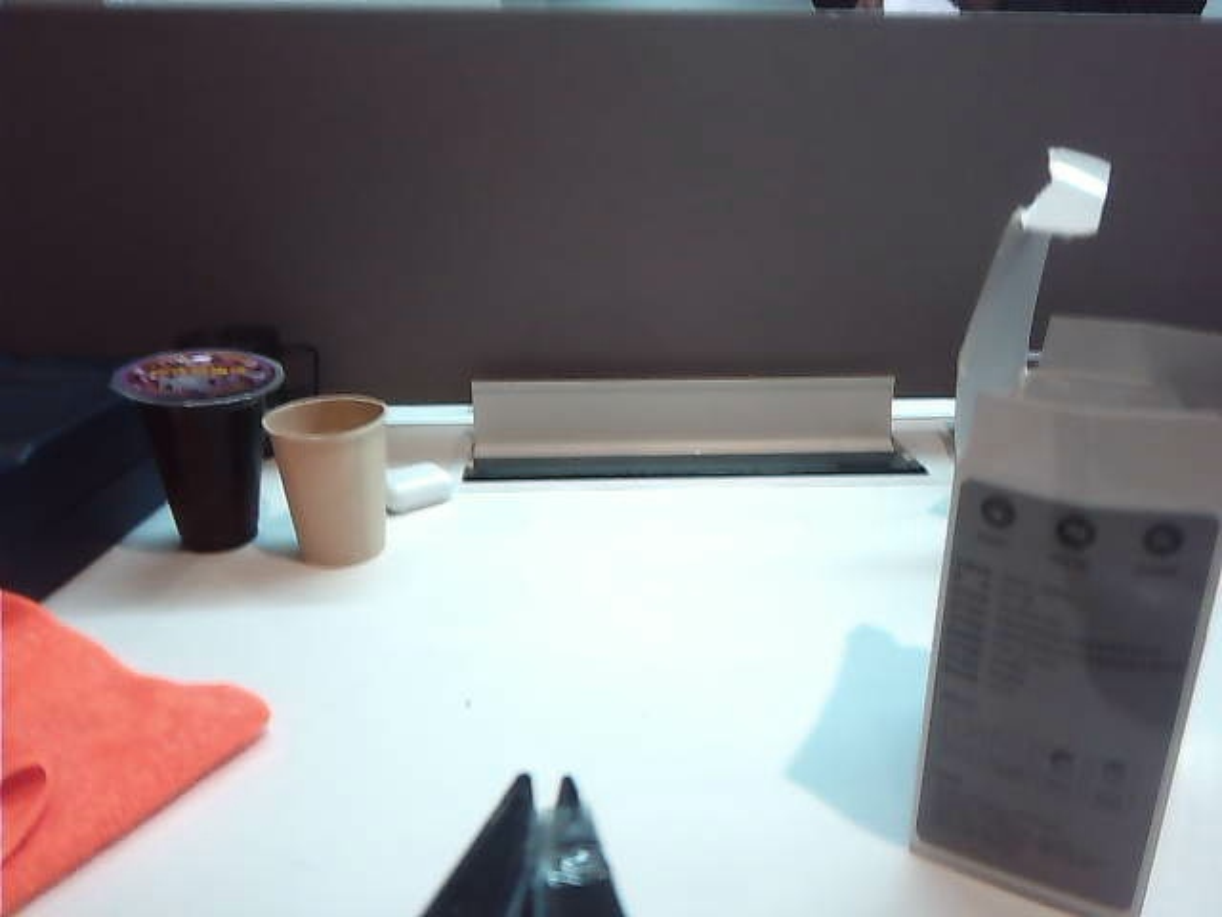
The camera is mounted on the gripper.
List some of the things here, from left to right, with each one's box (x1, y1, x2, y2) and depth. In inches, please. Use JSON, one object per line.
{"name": "orange cloth", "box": [0, 590, 269, 915], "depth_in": 15.0}
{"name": "black box", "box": [0, 355, 164, 598], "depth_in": 21.1}
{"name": "dark sealed cup", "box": [111, 350, 284, 552], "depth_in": 20.2}
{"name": "brown paper cup", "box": [263, 395, 386, 565], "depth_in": 20.3}

